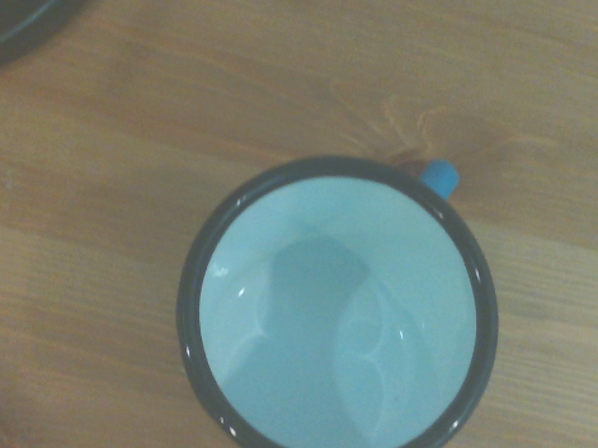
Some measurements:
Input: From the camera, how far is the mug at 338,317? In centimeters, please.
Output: ~29.3 centimeters
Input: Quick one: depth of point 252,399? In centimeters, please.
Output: ~28.2 centimeters
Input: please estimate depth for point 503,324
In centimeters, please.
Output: ~29.9 centimeters
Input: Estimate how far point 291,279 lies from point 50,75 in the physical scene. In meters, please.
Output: ~0.126 meters
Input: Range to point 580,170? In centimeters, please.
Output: ~32.1 centimeters
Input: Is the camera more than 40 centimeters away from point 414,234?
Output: No
